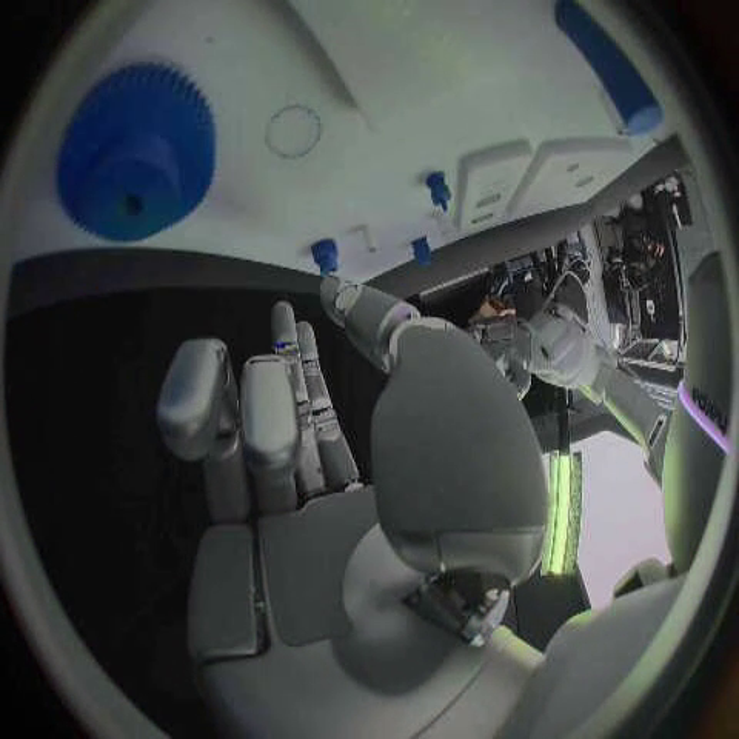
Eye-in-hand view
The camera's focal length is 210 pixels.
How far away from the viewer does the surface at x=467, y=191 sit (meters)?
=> 0.133 m
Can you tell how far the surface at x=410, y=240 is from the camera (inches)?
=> 8.9 in
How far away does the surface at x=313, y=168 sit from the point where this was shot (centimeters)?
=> 8.9 cm
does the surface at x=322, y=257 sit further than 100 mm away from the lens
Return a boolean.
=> true
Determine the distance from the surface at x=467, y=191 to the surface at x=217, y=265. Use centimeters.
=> 20.2 cm
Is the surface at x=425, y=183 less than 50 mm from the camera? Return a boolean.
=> false
